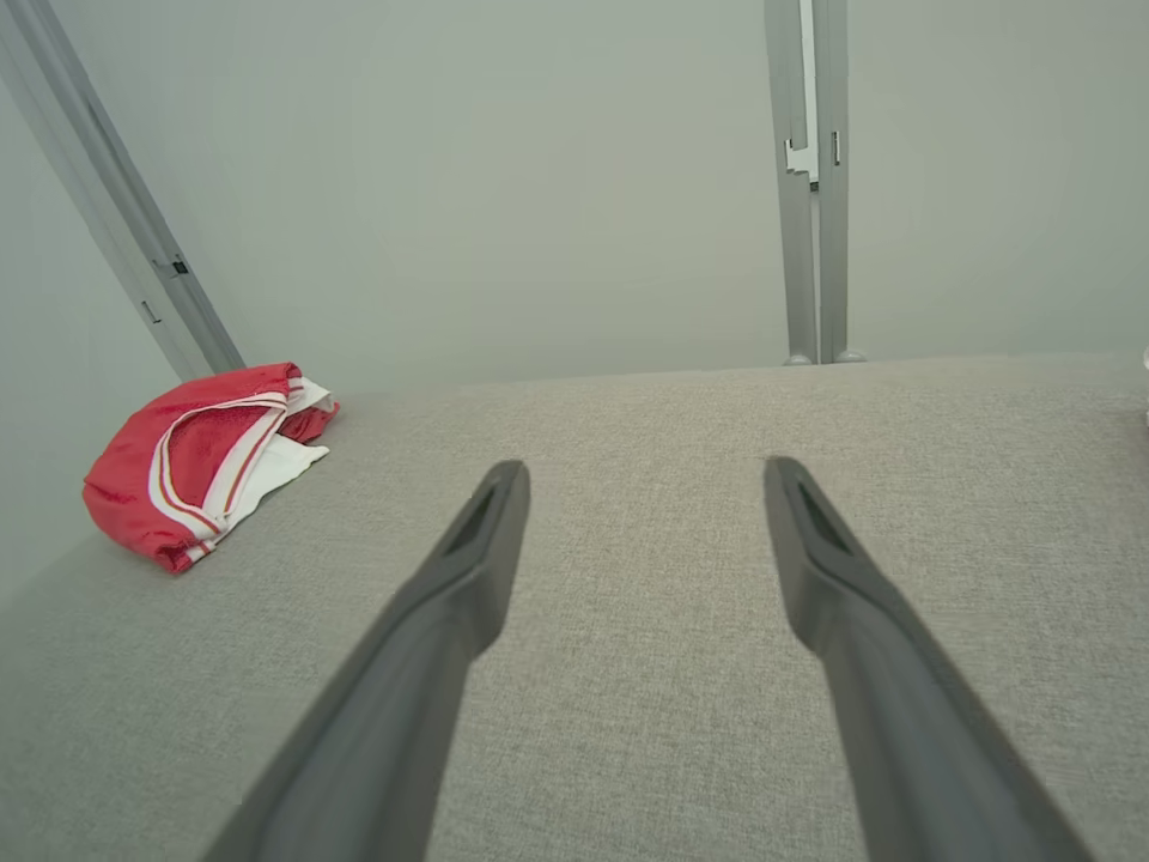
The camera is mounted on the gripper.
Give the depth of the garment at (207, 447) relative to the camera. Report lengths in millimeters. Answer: 478mm
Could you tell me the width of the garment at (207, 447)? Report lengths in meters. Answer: 0.19m
